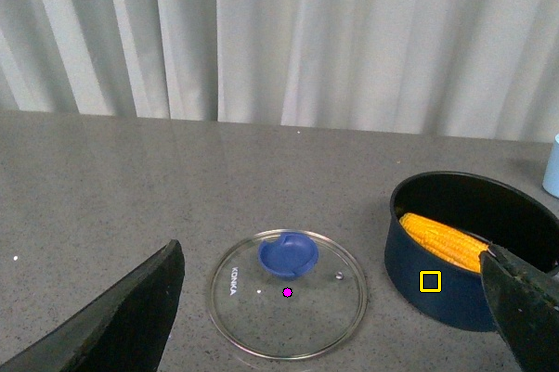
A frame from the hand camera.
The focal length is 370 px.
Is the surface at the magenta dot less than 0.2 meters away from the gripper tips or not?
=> no
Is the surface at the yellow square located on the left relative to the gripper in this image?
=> no
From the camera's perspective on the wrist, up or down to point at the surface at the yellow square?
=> down
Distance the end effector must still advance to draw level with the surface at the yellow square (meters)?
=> 0.171
